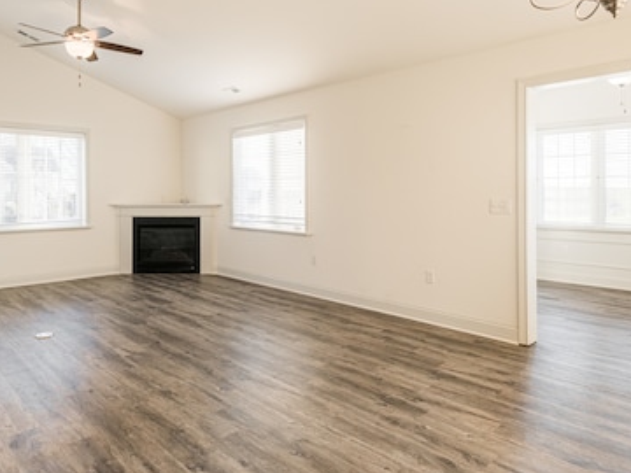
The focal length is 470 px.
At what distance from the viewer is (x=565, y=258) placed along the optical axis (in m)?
6.76

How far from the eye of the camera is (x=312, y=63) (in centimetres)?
495

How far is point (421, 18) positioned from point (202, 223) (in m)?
4.76

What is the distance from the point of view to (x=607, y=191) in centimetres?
645

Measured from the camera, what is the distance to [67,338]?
4.16 m

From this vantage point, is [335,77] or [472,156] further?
[335,77]

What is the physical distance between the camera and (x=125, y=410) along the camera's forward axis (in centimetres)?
286

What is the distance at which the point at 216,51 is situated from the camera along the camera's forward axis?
506cm

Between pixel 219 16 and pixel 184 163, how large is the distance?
390 cm

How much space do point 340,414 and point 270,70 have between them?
3903 mm

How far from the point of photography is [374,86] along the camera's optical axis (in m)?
5.00

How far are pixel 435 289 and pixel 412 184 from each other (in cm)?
106

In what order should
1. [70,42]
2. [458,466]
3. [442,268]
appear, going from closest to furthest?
[458,466], [70,42], [442,268]

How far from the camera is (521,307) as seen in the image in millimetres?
4045

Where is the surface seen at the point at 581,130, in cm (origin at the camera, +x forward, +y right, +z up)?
(661, 371, 152)

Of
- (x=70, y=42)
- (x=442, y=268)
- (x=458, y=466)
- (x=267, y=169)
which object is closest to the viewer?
(x=458, y=466)

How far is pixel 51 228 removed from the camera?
258 inches

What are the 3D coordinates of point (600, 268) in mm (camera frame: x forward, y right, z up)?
(6450, 3784, -399)

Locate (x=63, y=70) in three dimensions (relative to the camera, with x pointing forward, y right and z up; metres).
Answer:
(6.48, -3.63, 2.40)

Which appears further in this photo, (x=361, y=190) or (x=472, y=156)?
(x=361, y=190)

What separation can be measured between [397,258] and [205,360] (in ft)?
7.35

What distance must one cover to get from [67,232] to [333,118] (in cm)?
424
